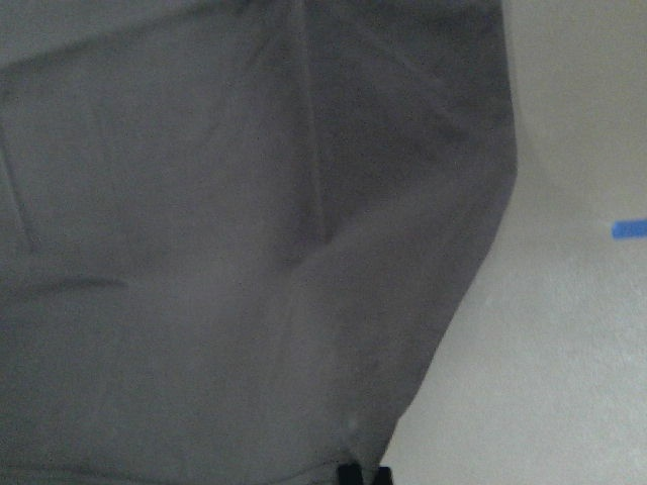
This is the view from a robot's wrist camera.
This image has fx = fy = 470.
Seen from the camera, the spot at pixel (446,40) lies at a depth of 26.2 centimeters.
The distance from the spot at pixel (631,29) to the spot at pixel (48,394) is 45.3 centimeters.
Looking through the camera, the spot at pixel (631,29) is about 23.4 centimeters away.
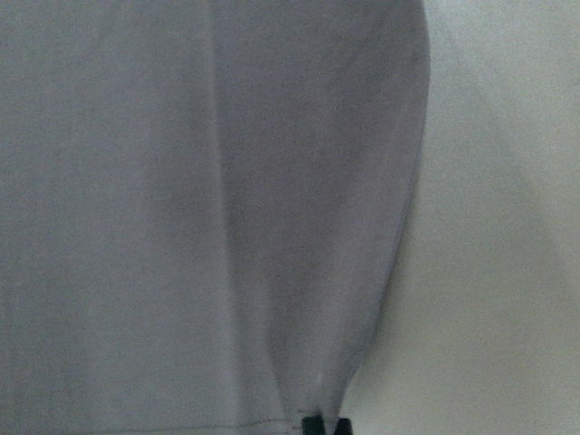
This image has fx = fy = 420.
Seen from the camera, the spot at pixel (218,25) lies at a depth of 24.5 centimeters.
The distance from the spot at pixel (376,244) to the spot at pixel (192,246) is 10.4 centimeters.
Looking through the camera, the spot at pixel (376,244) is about 21.5 centimeters away.
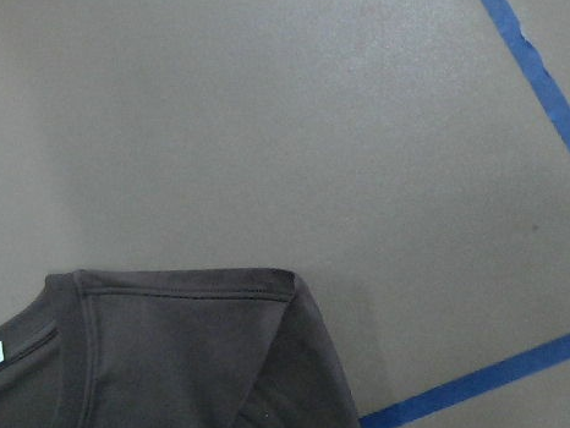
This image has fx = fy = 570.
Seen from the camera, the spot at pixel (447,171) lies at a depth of 27.5 centimeters.
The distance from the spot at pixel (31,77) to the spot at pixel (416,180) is 24.2 centimeters.
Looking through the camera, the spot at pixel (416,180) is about 27.8 centimeters away.
